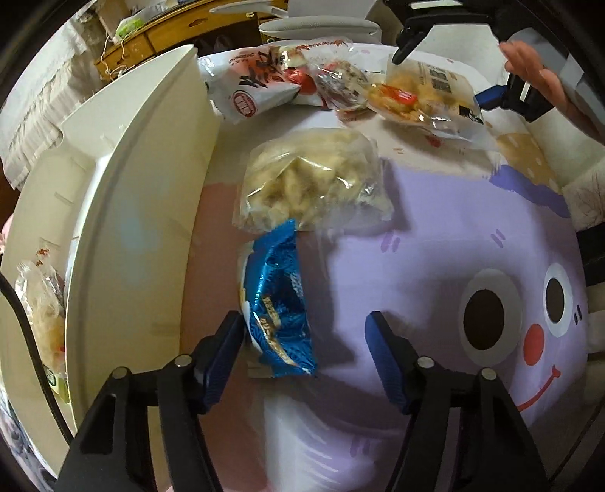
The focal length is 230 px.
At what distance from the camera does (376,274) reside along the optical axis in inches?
5.07

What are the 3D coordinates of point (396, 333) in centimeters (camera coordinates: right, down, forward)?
(5.3, 4.3, 11.8)

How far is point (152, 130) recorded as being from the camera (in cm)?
8.6

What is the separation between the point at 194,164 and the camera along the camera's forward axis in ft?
0.45

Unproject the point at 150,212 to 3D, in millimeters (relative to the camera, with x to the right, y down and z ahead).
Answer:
(-75, -22, 96)

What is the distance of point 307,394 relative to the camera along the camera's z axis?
0.370 ft

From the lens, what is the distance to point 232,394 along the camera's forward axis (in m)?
0.12

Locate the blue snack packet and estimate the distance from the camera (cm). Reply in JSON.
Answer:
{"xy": [278, 303], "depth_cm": 10.4}

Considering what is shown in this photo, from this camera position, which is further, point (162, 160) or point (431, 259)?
point (431, 259)

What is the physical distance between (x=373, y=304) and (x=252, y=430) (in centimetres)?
10.4

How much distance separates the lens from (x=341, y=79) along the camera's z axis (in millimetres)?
141

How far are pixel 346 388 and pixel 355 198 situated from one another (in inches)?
4.01

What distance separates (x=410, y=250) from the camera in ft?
0.43

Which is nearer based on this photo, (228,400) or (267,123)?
(228,400)

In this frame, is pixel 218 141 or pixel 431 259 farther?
pixel 218 141

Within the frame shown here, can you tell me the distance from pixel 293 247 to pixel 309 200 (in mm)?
29

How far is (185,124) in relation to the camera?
4.56 inches

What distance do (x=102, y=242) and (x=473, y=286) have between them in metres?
0.20
